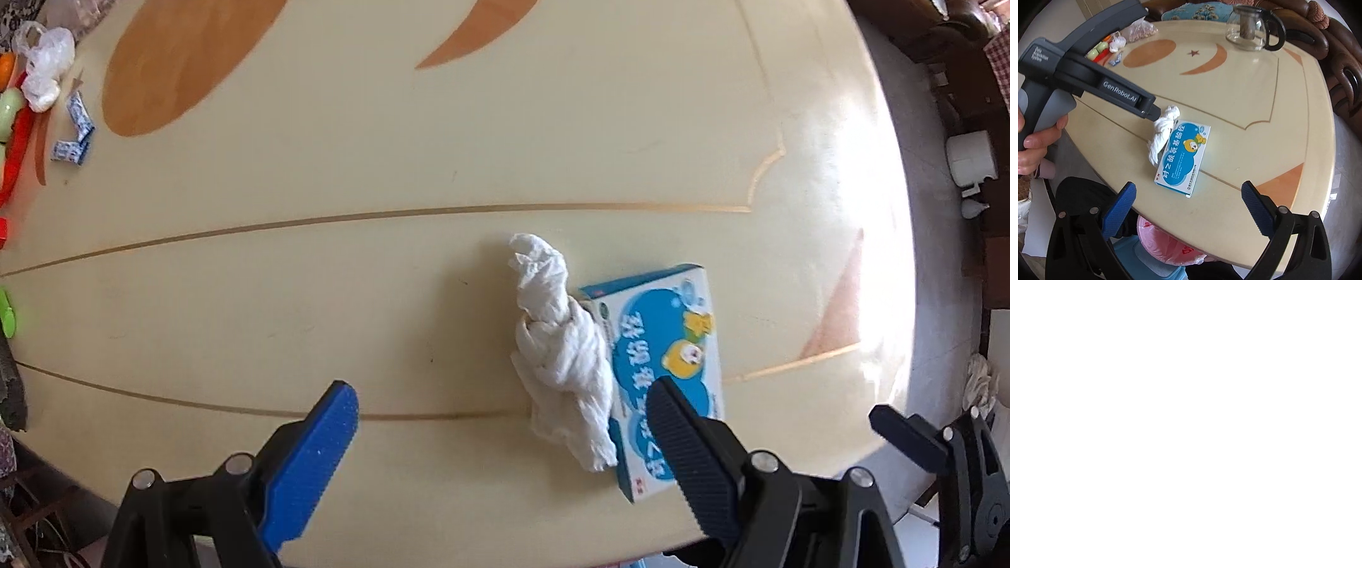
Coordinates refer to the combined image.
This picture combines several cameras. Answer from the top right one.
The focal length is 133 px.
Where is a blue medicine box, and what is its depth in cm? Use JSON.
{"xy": [1182, 157], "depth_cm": 19.1}
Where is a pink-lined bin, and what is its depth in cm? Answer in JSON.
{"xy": [1168, 245], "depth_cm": 40.8}
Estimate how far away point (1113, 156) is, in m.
0.23
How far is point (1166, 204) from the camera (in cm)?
18.9
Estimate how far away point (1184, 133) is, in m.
0.20
